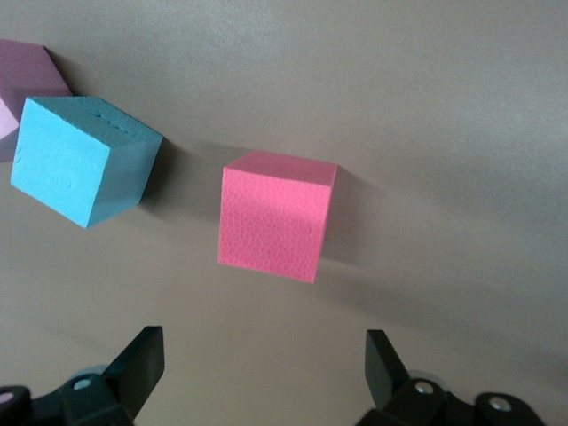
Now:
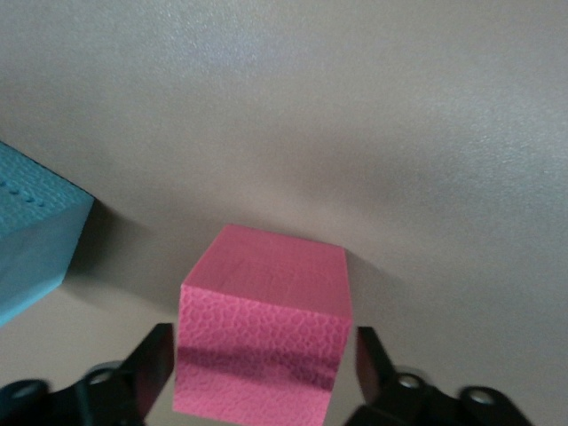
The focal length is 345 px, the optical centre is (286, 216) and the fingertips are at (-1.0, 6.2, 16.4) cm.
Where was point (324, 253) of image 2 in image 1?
[322, 164]
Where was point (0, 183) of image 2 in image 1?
[108, 122]
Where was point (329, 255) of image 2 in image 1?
[325, 165]
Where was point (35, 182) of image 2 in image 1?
[126, 123]
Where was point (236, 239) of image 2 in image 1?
[261, 155]
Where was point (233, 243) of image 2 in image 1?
[258, 156]
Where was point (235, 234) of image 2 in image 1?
[260, 155]
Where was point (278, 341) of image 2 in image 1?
[285, 205]
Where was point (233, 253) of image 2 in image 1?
[258, 160]
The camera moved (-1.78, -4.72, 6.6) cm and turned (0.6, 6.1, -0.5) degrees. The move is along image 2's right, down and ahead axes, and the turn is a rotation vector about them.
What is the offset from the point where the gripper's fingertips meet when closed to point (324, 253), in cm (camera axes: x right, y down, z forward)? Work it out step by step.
In image 1: (322, 164)
Lens distortion: small
With the camera's turn undone = (322, 164) rotated by (-0.6, -6.1, 0.5) degrees = (286, 168)
Parallax in y = 168 - 253 = -85 px
Pixels from centre = 168 - 216 = -48 px
Depth = (focal length * move down - pixels from centre * move ahead) / parallax = (345 * (-4.72) - (-48) * 6.6) / (-85) = (-1628.4 - (-316.8)) / (-85) = -1311.6 / (-85) = 15.4 cm
Right of the camera = (x - centre x) * depth / focal length = (324 - 286) * 15.4 / 345 = 1.7 cm
Down from the camera = (y - centre y) * depth / focal length = (253 - 216) * 15.4 / 345 = 1.7 cm
From the fingertips = (right, down, depth) - fingertips = (1.7, 1.7, 15.4) - (-1.0, 6.2, 16.4) = (2.7, -4.5, -1.0) cm
Would the fingertips close on that exact spot? no
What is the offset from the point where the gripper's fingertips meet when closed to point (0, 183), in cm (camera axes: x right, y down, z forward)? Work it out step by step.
In image 1: (108, 122)
Lens distortion: small
With the camera's turn undone = (108, 122) rotated by (-0.6, -6.1, 0.5) degrees = (60, 118)
Parallax in y = 118 - 183 = -65 px
Pixels from centre = 118 - 216 = -98 px
Depth = (focal length * move down - pixels from centre * move ahead) / parallax = (345 * (-4.72) - (-98) * 6.6) / (-65) = (-1628.4 - (-646.8)) / (-65) = -981.6 / (-65) = 15.1 cm
Right of the camera: about -12.7 cm
Down from the camera: about -1.5 cm
From the fingertips = (right, down, depth) - fingertips = (-12.7, -1.5, 15.1) - (-1.0, 6.2, 16.4) = (-11.7, -7.7, -1.3) cm
Would the fingertips close on that exact spot? no
